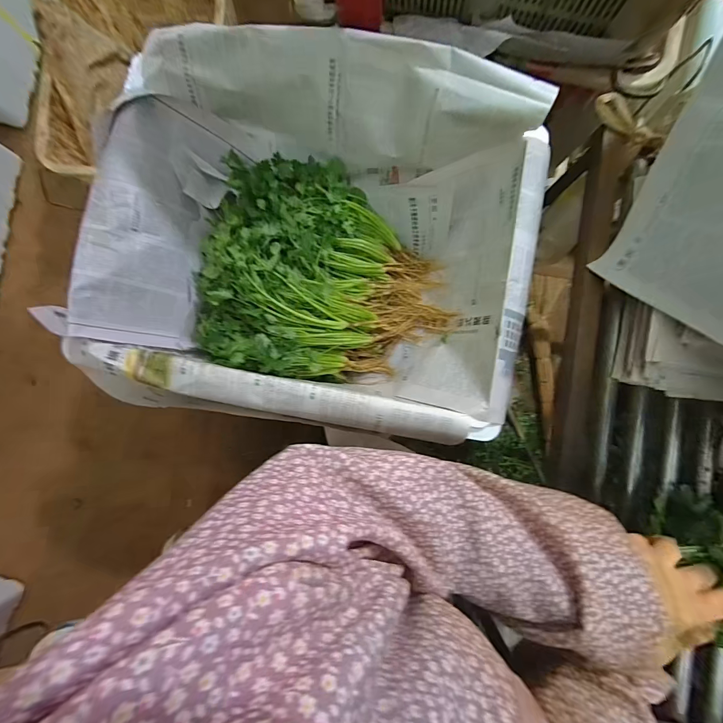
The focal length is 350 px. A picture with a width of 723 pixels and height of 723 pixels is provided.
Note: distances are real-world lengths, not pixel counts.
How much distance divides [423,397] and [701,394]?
32.9cm

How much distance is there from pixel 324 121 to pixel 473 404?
45.9cm

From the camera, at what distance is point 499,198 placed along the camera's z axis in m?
0.508

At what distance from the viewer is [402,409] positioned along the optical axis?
17.91 inches

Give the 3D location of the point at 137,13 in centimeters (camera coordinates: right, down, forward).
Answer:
(-79.4, -123.3, 123.6)

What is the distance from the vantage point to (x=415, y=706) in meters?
0.141

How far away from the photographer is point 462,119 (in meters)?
0.447

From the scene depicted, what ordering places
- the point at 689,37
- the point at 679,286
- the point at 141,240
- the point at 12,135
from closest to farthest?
the point at 679,286 < the point at 141,240 < the point at 689,37 < the point at 12,135

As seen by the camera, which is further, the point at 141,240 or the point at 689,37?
the point at 689,37

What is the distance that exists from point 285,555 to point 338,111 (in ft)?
1.848

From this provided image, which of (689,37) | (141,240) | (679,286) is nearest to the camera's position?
(679,286)

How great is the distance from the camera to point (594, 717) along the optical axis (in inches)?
13.10

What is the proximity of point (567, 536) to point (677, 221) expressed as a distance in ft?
1.181

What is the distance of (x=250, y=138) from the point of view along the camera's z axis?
21.97 inches

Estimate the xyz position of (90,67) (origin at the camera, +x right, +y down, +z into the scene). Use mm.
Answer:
(-851, -922, 1096)

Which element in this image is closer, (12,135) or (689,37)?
(689,37)

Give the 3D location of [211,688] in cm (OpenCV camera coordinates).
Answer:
(-4.7, 10.3, 11.0)

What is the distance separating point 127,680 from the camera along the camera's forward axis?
0.314 ft

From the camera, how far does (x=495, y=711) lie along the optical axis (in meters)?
0.166

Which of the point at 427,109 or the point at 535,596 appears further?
the point at 427,109

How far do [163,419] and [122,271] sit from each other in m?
0.989

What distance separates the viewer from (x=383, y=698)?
14.5 cm

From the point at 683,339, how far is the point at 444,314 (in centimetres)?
28.4
